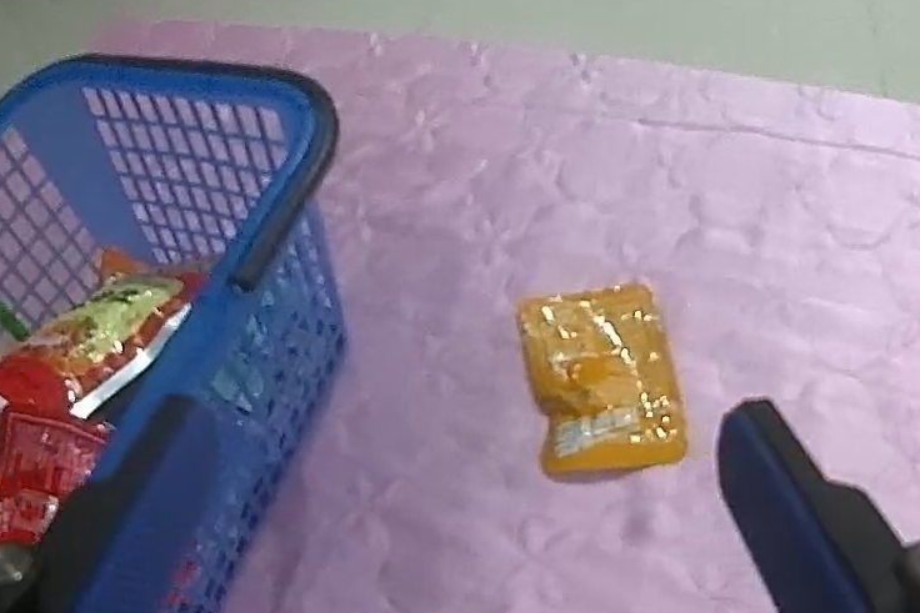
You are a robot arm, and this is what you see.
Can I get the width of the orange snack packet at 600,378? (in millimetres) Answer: roughly 62 mm
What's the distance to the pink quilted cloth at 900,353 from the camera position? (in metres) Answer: That's 0.298 m.
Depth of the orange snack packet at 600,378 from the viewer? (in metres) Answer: It's 0.306 m away.
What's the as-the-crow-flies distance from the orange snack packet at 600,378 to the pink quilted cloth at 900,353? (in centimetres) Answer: Best guess: 13.8 cm.
